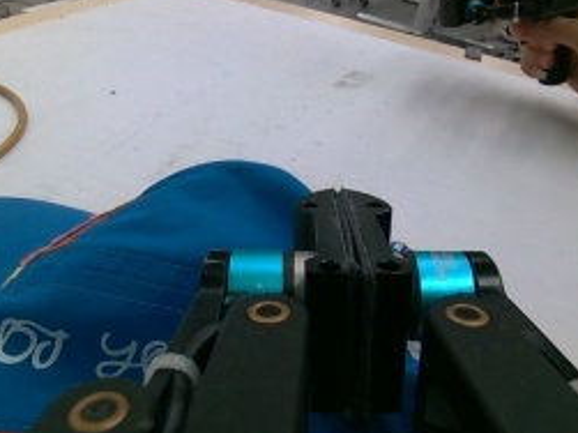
3D dist the point at 120,54 to the cap at 88,279 (centimeters): 35.3
camera range to the point at 519,335 (centimeters): 6.7
the point at 309,266 depth (from camera) (centimeters): 8.7
